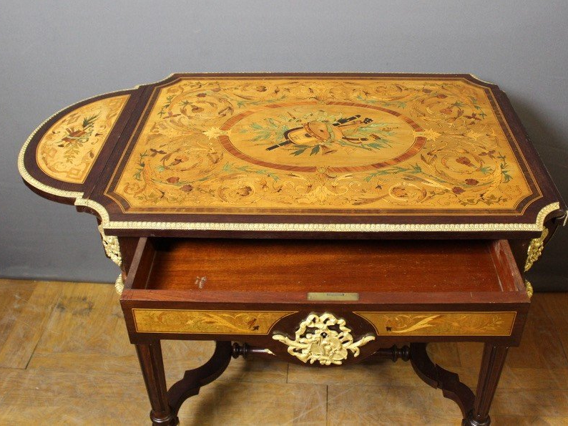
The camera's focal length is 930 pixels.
how far apart the drawer marquetry panel at (x=205, y=321) and the open drawer at (x=323, y=288)
[A] 0.18 m [B] 0.83 m [C] 0.39 m [D] 0.09 m
A
Camera-to-drawer front at (x=373, y=318) range?
[A] 1.87 m [B] 2.70 m [C] 1.30 m [D] 0.90 m
C
how far past the open drawer at (x=323, y=288) is point (x=22, y=207), depth-wise
[A] 0.44 m [B] 0.62 m
B
Which is nearest the camera out of point (x=512, y=69) and the drawer marquetry panel at (x=205, y=321)?
[A] the drawer marquetry panel at (x=205, y=321) [B] point (x=512, y=69)
A
Work out which of point (x=226, y=305) and point (x=76, y=223) is closer to the camera.
[A] point (x=76, y=223) [B] point (x=226, y=305)
B
Give me the range from the camera to the marquetry table top.
[A] 3.59 m [B] 1.46 m [C] 2.29 m
B
